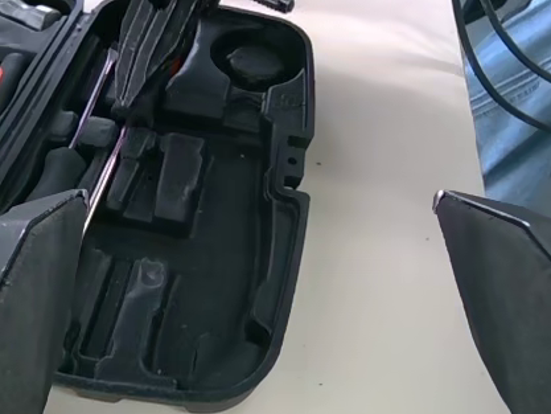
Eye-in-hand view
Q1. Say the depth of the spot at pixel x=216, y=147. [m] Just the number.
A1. 0.280

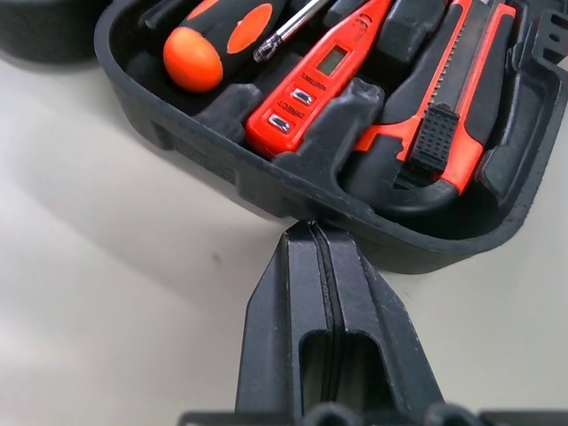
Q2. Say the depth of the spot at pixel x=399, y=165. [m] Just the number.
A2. 0.106

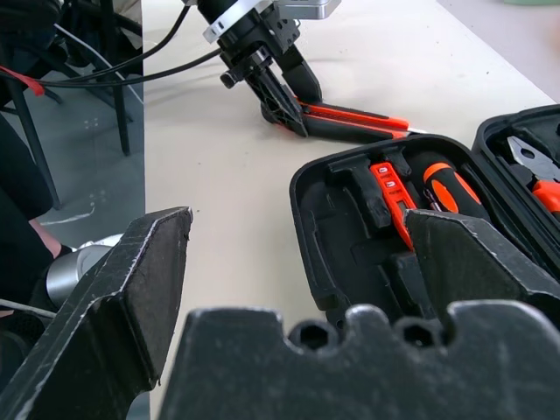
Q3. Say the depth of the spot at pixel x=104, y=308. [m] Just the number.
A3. 0.057

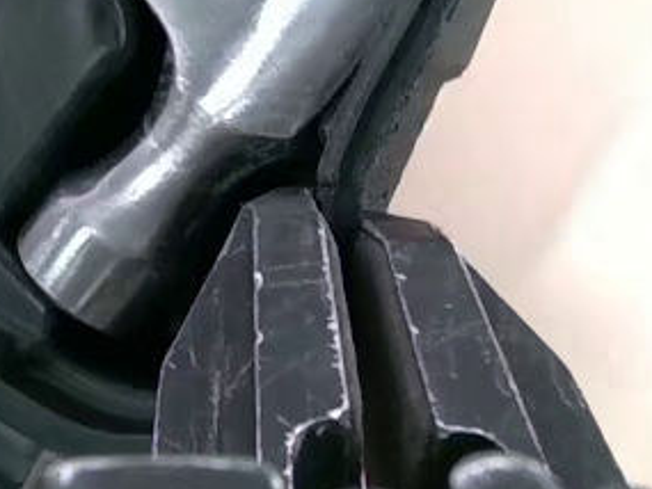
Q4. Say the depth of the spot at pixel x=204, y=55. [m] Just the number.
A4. 0.090

